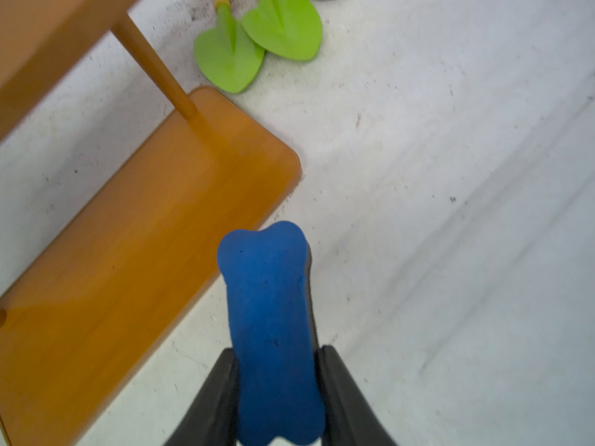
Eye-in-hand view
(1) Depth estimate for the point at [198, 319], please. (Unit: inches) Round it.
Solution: I'd say 7 inches.
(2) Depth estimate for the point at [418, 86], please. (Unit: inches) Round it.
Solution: I'd say 8 inches.
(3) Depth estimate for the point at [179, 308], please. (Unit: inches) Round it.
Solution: I'd say 7 inches.
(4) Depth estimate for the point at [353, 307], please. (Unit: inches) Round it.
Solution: I'd say 7 inches.
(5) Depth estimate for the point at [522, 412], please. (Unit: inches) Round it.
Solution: I'd say 6 inches.
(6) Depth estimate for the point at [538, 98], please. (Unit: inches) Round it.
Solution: I'd say 8 inches.
